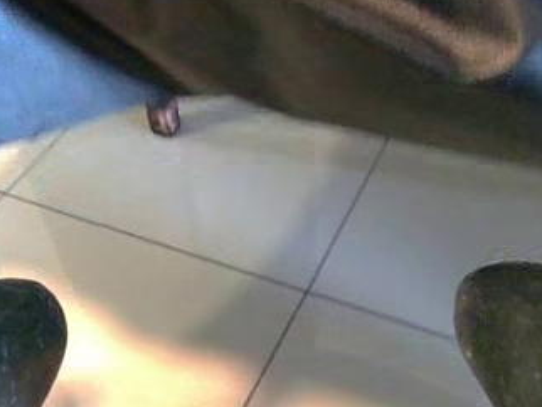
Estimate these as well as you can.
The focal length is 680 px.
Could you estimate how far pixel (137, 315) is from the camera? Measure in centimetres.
Somewhere near 81.3 centimetres.
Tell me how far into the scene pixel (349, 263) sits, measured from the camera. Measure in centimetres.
Roughly 84.4 centimetres.
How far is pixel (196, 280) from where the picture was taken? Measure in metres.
Depth: 0.847 metres.
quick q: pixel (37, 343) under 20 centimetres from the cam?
yes
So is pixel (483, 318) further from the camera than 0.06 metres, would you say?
yes
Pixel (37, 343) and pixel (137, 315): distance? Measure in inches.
Looks like 29.6 inches.
